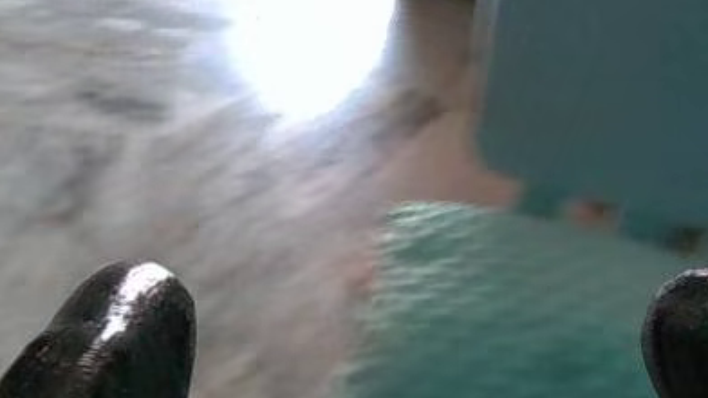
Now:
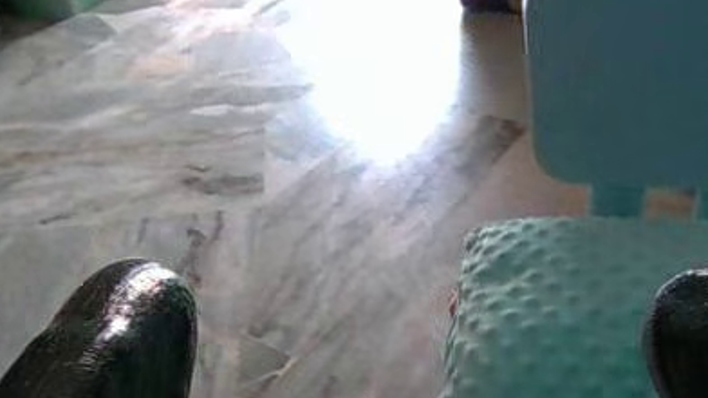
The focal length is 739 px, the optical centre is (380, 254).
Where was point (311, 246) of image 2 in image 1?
[209, 189]
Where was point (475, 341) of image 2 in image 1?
[386, 321]
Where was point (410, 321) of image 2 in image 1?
[302, 282]
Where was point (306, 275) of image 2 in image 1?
[199, 218]
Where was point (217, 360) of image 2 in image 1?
hidden
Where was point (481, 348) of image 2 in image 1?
[391, 329]
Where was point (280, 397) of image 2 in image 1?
hidden
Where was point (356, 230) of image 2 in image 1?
[258, 181]
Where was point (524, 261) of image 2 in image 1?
[445, 247]
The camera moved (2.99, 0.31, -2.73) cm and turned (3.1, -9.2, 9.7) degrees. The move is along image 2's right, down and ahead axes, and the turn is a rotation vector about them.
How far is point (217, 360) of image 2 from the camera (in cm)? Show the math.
Match in image 1: hidden, so can't triangulate
Depth ≈ 118.7 cm
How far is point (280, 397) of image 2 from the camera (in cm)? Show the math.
Match in image 1: hidden, so can't triangulate
Depth ≈ 112.3 cm
